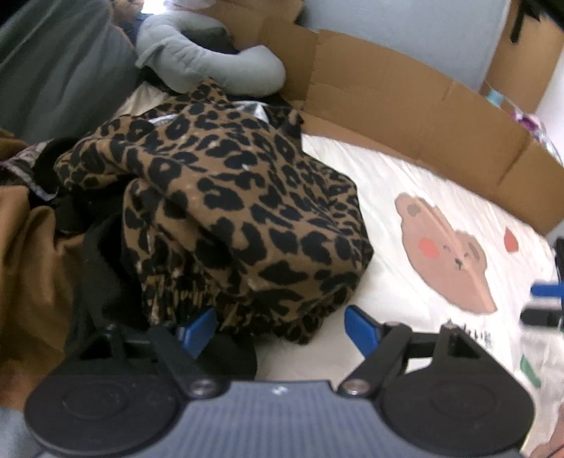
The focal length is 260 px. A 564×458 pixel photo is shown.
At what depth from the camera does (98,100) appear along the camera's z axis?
27.8 centimetres

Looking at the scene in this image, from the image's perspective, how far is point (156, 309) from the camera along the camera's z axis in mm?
167

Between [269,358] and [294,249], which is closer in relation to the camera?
[294,249]

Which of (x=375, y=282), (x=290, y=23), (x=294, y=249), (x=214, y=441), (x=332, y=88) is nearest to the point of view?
(x=214, y=441)

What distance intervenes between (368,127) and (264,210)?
19.93 inches

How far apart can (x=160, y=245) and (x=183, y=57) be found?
1.126 ft

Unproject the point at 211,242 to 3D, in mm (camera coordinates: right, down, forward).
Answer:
(-35, -2, 131)

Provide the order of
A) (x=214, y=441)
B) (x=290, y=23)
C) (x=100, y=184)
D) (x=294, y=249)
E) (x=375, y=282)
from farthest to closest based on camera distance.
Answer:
(x=290, y=23) → (x=375, y=282) → (x=100, y=184) → (x=294, y=249) → (x=214, y=441)

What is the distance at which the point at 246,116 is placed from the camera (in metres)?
0.200

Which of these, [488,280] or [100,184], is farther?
[488,280]

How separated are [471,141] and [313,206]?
0.493 metres

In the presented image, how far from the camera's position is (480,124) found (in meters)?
0.385

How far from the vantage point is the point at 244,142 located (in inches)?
6.91

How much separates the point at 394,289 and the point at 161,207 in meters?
0.285

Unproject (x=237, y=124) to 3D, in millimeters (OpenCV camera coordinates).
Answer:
(-34, -98, 192)

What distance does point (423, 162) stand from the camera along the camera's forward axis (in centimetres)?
52.1

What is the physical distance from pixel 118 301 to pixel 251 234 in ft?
0.361

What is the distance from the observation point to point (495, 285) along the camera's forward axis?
33.6 cm

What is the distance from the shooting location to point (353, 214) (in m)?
0.232

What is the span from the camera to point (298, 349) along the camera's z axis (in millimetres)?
250

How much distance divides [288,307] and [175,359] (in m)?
0.091

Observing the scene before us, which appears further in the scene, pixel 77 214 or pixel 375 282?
pixel 375 282

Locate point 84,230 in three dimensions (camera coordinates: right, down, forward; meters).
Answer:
(-0.171, -0.014, 0.183)
